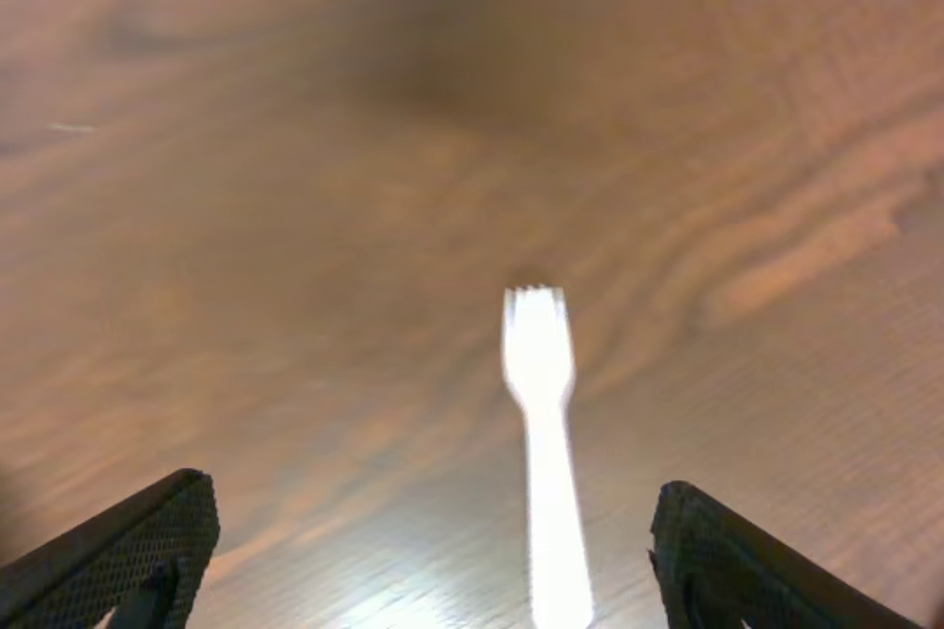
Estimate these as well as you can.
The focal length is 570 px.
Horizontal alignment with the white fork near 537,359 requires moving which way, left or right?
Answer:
right
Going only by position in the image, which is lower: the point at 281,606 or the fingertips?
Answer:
The point at 281,606
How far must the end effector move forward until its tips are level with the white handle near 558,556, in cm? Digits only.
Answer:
11.8
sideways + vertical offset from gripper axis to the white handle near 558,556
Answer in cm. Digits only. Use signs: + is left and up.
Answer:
[-5.8, -13.8]
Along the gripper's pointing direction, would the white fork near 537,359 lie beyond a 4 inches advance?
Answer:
Yes
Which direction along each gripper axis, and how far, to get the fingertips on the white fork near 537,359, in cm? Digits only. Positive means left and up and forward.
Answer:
[-4.8, -5.7, 15.7]
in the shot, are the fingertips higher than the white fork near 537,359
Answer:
No
